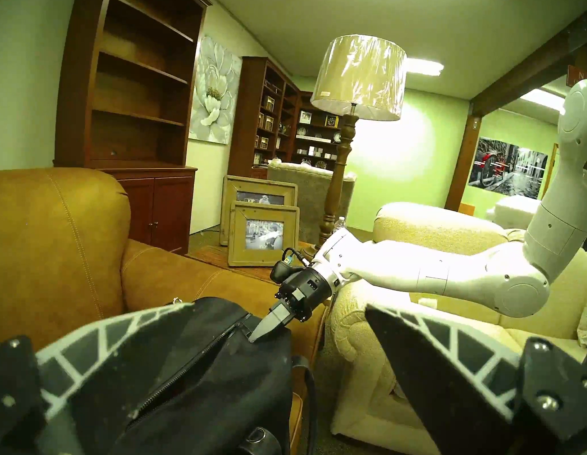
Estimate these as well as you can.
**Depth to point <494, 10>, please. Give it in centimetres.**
It's about 176.7 centimetres away.

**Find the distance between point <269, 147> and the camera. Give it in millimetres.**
It's 4263 millimetres away.

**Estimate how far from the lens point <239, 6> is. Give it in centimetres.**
260.4 centimetres, roughly.

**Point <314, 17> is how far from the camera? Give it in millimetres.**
About 2688 millimetres from the camera.

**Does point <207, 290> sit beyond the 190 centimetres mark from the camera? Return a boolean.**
False

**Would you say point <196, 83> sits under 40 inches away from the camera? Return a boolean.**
False

